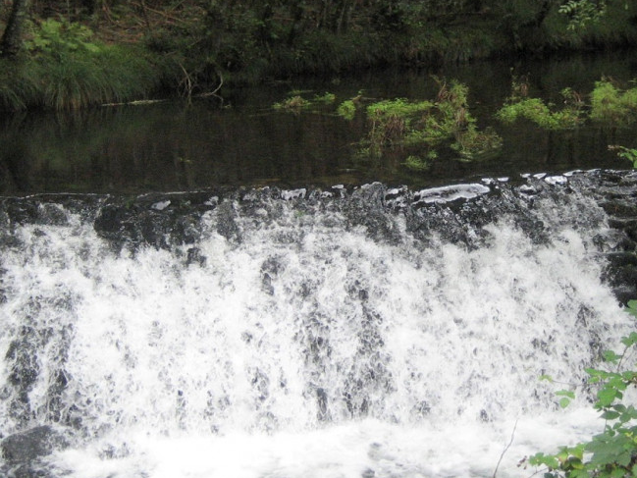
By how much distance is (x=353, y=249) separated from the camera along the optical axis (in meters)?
7.47

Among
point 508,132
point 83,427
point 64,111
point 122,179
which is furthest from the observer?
point 64,111

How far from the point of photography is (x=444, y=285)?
728cm

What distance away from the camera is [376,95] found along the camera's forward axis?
14.5 m

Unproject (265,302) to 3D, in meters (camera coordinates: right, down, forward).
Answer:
(-0.42, 0.51, 7.14)

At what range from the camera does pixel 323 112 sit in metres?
12.9

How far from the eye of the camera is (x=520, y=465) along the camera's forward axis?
4328 mm

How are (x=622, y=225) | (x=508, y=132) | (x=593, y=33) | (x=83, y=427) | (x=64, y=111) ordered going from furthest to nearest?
(x=593, y=33) → (x=64, y=111) → (x=508, y=132) → (x=622, y=225) → (x=83, y=427)

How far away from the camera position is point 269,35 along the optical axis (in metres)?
16.7

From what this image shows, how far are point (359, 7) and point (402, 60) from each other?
217cm

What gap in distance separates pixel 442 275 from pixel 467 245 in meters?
0.42

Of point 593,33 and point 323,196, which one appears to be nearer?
point 323,196

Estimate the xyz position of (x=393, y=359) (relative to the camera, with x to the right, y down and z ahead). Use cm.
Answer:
(60, 95, 683)

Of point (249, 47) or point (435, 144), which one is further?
point (249, 47)

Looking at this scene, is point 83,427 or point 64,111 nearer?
point 83,427

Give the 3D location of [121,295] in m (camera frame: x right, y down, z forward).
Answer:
(-1.57, 0.45, 7.12)

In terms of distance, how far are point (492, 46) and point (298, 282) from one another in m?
14.6

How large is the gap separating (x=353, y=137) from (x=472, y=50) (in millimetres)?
9834

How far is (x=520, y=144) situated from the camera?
1024 cm

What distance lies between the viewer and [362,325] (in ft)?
23.0

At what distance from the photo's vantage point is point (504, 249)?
7.56 meters

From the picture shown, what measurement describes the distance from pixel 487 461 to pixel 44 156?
6.75 meters

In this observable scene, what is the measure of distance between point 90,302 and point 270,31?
10707mm
